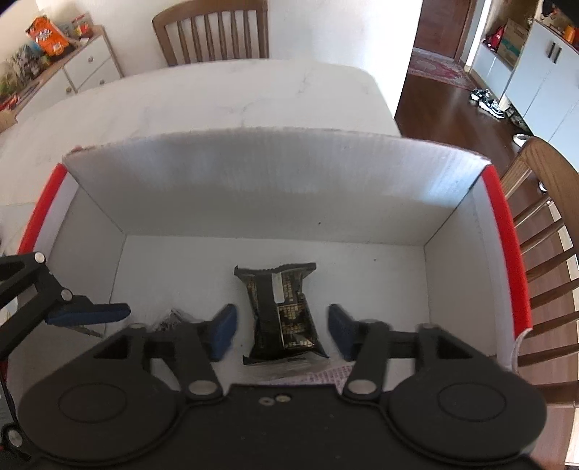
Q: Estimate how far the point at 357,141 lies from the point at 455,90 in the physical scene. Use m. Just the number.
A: 2.384
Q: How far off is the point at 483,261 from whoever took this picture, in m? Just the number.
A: 0.120
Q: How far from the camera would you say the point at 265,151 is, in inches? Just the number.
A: 5.4
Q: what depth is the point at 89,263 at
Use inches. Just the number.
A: 6.8
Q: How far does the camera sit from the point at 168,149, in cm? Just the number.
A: 13.6
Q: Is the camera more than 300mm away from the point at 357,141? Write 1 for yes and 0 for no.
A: 0
